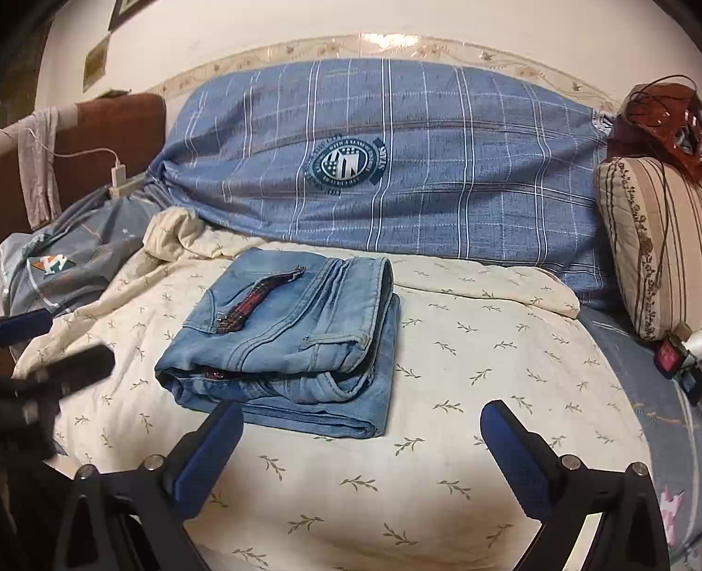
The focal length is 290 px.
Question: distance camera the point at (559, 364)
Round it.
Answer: About 10 in.

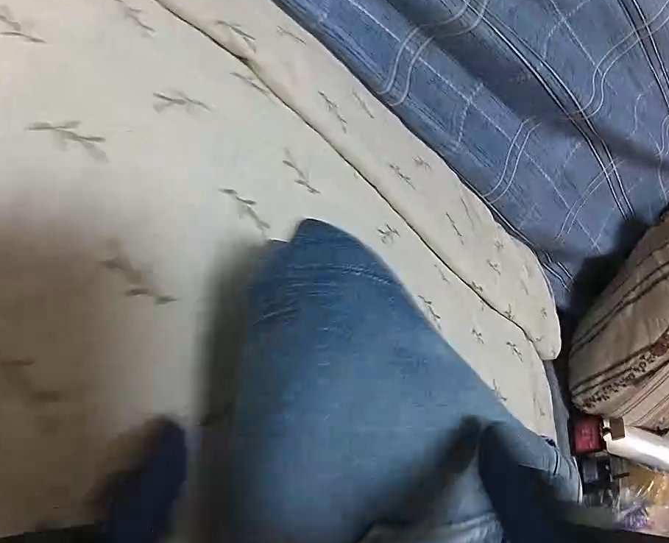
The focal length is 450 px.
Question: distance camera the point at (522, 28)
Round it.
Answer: About 12 in.

